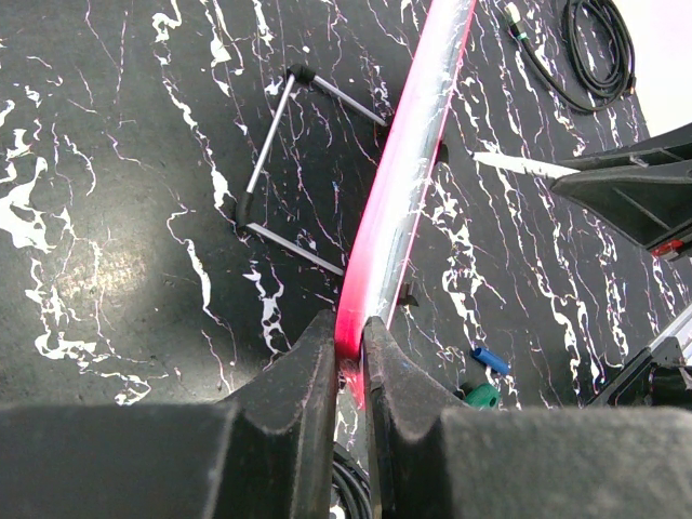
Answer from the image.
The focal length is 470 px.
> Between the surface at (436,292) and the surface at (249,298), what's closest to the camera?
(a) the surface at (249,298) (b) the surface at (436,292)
(a) the surface at (249,298)
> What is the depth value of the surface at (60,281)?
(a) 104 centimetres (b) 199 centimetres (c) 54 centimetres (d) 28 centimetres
(d) 28 centimetres
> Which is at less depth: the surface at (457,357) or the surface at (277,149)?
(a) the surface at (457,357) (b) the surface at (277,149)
(b) the surface at (277,149)
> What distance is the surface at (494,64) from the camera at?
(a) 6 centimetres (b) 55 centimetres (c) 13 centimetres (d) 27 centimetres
(b) 55 centimetres
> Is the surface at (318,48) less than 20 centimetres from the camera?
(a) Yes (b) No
(b) No
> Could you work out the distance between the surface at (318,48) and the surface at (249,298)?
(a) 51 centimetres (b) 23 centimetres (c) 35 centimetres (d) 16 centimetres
(b) 23 centimetres
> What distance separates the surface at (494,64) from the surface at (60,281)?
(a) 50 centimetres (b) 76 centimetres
(a) 50 centimetres
